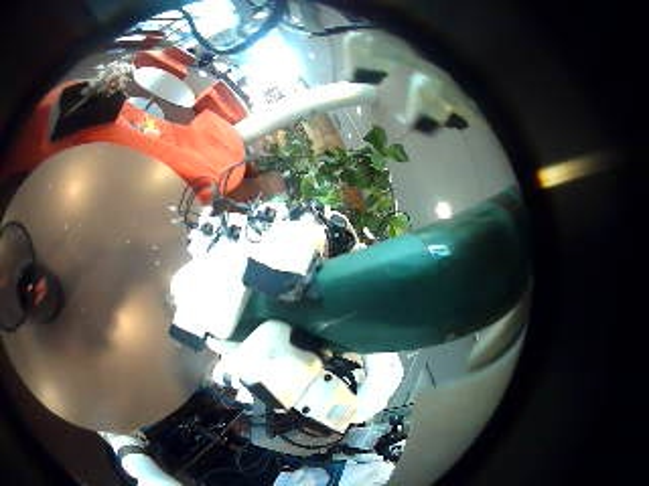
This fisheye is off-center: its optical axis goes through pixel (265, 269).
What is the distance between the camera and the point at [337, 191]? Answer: 841 mm.
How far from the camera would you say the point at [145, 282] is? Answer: 368 mm.
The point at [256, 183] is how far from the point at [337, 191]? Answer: 2609 mm.
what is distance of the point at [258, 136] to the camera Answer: 2202 mm.
